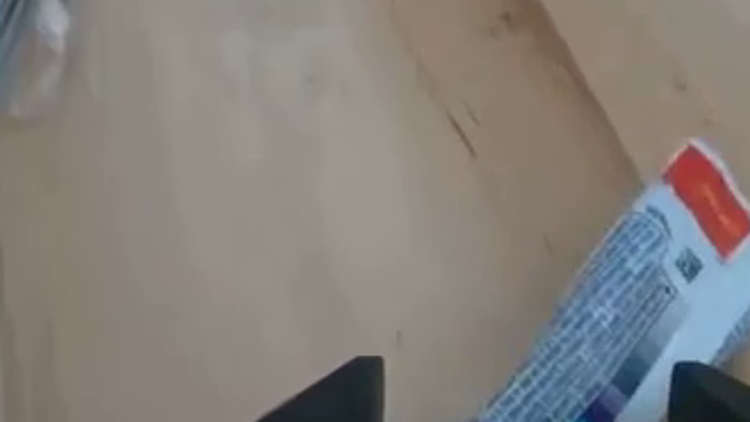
Operator: How far must the end effector move forward until its tips are level with the white tube at (598, 375)?
Robot: The gripper's remaining advance to be level with the white tube at (598, 375) is 0.9 cm.
Operator: Could you tell me how far to the left or right the white tube at (598, 375) is from the fingers?
Robot: The horizontal offset in the image from the tool tip to the white tube at (598, 375) is 1.0 cm right.
